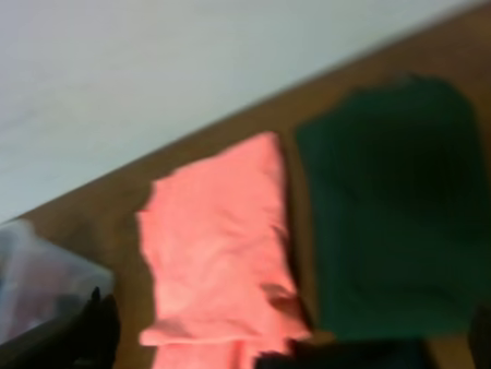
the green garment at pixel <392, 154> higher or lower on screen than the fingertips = higher
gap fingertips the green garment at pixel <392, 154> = 26.5 cm
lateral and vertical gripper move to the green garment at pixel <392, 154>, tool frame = right 9.1 cm, down 3.2 cm
